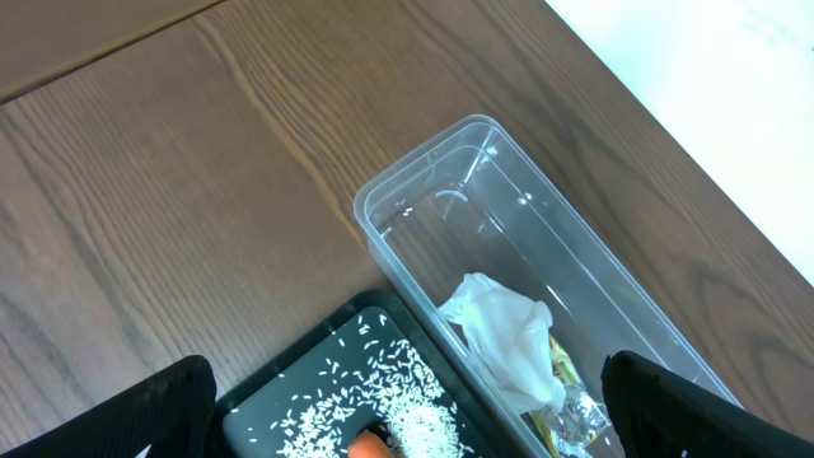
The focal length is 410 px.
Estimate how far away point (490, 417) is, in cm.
35.0
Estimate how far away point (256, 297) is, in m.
0.355
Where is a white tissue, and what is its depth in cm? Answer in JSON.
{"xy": [504, 319], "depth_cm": 35.6}
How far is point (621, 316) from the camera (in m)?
0.334
